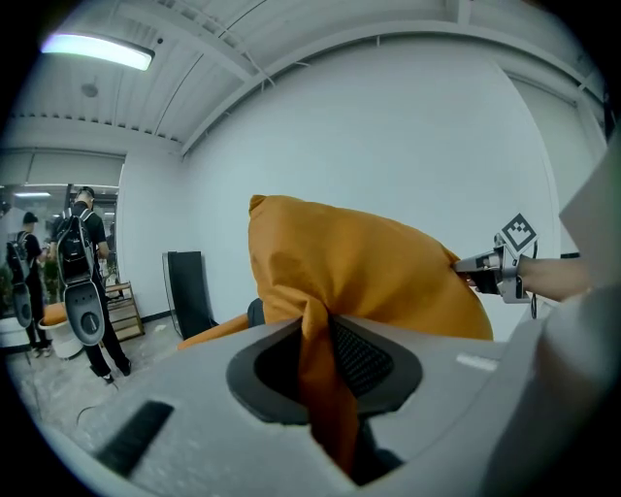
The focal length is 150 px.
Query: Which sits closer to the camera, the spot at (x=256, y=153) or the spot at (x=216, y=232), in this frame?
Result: the spot at (x=256, y=153)
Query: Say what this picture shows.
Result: A fisheye view shows an orange cushion-like item held by a gripper in front, with another gripper device bearing a black-and-white square marker at the right, and a person wearing a black backpack at the left of a pale room.
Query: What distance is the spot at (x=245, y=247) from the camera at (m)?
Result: around 1.17 meters
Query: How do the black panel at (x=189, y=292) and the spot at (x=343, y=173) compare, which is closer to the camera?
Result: the spot at (x=343, y=173)
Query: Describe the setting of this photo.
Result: It's an indoor room with pale walls, a white beamed ceiling, a light grey floor and a bright ceiling light.
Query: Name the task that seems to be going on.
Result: Handling an orange cushion or fabric item with grippers
